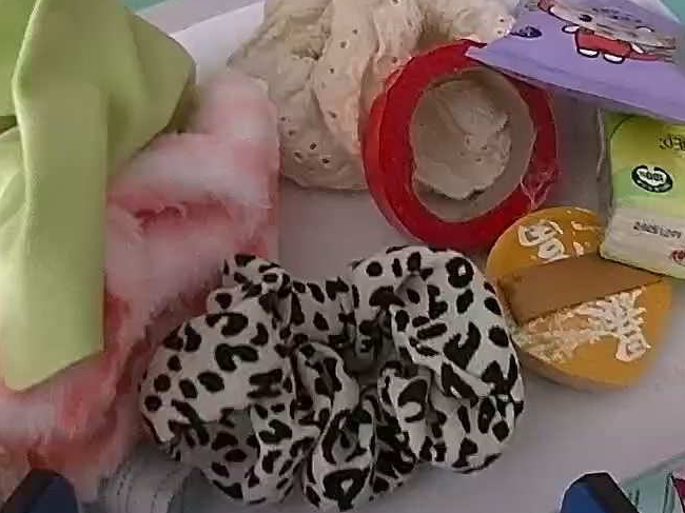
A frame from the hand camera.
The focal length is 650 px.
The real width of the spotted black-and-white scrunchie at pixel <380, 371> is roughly 5.4cm.
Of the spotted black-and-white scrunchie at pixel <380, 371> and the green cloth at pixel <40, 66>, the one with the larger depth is the spotted black-and-white scrunchie.
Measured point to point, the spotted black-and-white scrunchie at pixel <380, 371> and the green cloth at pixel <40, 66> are 10.3cm apart.
